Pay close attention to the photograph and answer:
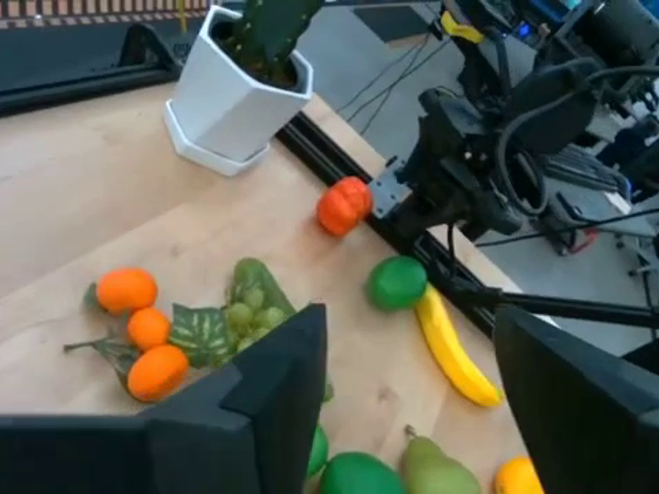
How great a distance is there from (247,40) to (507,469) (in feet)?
1.77

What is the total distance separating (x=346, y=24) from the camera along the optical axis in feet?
11.61

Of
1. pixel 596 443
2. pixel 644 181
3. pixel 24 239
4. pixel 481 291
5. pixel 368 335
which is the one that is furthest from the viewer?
pixel 644 181

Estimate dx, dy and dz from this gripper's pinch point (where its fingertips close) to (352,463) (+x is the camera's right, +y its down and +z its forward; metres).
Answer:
(0.000, 0.158, 0.256)

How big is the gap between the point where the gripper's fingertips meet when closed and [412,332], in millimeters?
475

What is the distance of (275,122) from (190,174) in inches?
4.56

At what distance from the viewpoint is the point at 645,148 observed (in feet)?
9.80

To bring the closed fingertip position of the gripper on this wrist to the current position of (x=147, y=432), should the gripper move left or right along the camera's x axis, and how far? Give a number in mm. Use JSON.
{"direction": "left", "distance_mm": 35}

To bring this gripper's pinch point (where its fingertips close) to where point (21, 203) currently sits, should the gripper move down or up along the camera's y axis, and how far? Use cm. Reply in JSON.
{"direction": "up", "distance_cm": 5.7}

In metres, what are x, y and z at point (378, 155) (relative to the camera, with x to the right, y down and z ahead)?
(0.088, -0.162, 0.787)

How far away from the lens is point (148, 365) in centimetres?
33.2

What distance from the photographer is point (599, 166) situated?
125.7 centimetres

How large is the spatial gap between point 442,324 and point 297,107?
1.042 feet

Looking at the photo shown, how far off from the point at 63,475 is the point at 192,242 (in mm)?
453

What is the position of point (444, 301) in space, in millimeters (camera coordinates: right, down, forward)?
(168, 79, 639)

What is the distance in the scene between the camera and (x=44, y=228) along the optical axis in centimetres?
40.3

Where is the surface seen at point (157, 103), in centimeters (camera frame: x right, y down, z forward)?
(-21.2, -17.8, 56.9)

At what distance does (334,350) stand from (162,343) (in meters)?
0.19

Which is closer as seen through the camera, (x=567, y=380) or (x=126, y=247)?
(x=567, y=380)

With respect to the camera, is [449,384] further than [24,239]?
Yes

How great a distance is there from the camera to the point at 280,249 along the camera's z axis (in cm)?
53.4

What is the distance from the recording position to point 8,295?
357 mm

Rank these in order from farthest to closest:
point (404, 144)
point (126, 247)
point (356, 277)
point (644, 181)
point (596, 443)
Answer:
point (644, 181), point (404, 144), point (356, 277), point (126, 247), point (596, 443)

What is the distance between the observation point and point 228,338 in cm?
37.9

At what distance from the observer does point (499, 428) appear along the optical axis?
544 mm

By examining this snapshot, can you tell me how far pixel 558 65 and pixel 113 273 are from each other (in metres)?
0.39

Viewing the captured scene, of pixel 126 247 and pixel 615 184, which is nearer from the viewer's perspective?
pixel 126 247
